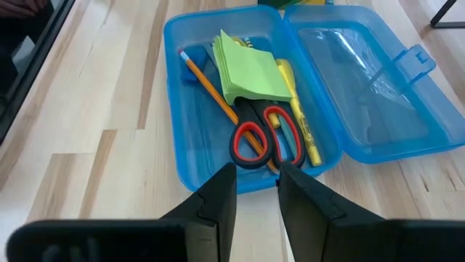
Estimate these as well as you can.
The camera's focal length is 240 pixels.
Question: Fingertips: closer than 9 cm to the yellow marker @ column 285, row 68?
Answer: no

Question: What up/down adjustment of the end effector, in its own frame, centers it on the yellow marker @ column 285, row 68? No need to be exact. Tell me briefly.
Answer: It's 3 cm up in the gripper's frame.

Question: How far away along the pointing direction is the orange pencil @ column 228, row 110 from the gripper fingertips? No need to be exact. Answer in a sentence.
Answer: The fingertips would draw level with the orange pencil @ column 228, row 110 after a forward move of 15 cm.

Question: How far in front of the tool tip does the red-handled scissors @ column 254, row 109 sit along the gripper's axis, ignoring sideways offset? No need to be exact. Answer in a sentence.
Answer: For the fingertips to be even with the red-handled scissors @ column 254, row 109, the arm must advance 14 cm.

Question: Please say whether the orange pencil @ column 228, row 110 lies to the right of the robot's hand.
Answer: no

